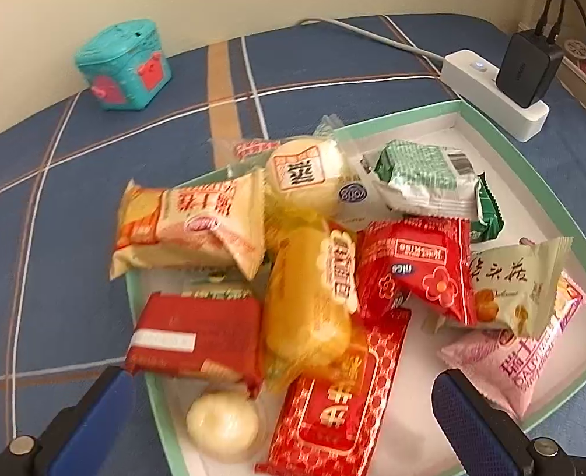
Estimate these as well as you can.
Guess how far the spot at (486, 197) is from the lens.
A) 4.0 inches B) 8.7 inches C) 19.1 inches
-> B) 8.7 inches
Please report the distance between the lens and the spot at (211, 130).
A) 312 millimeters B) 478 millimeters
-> A) 312 millimeters
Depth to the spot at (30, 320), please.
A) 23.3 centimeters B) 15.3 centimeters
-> A) 23.3 centimeters
